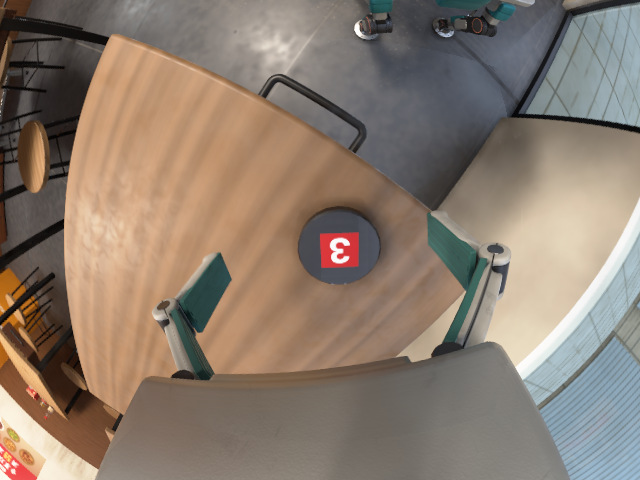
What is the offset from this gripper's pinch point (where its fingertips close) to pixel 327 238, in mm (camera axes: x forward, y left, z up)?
(93, -5, 7)

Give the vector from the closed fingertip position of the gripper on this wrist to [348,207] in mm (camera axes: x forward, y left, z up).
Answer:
(91, -27, 39)

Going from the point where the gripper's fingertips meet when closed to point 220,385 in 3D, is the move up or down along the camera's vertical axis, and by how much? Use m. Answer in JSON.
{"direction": "down", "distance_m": 0.029}

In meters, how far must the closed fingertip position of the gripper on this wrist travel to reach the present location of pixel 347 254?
0.104

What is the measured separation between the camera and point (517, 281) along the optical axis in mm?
506

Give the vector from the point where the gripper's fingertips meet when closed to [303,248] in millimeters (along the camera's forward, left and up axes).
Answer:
(98, 20, -4)

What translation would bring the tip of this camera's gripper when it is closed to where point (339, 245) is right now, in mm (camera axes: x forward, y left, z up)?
(96, -18, 0)

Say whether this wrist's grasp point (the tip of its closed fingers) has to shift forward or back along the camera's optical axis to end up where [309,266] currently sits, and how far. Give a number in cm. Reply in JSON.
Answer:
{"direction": "forward", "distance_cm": 10.7}

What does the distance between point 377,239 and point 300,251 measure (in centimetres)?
8.2

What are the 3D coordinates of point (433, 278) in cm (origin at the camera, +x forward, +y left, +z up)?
(30.3, -14.5, -4.9)

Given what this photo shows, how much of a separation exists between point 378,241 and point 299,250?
0.084 metres

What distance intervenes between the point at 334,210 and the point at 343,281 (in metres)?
0.084

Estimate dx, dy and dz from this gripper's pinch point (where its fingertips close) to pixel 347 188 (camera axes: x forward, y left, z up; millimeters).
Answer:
(87, -26, 58)

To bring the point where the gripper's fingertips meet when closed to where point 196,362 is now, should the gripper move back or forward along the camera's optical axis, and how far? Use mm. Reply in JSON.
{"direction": "back", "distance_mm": 91}

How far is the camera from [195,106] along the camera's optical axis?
0.734 feet

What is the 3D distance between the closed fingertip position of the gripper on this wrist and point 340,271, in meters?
0.115

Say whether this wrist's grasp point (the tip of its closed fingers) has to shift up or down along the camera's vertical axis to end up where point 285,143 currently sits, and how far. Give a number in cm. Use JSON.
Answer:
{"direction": "up", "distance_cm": 10.1}

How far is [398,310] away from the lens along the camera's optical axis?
12.75 inches

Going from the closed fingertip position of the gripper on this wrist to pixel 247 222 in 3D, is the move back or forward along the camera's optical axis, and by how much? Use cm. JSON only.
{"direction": "forward", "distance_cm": 10.5}

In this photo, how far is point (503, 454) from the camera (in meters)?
0.023
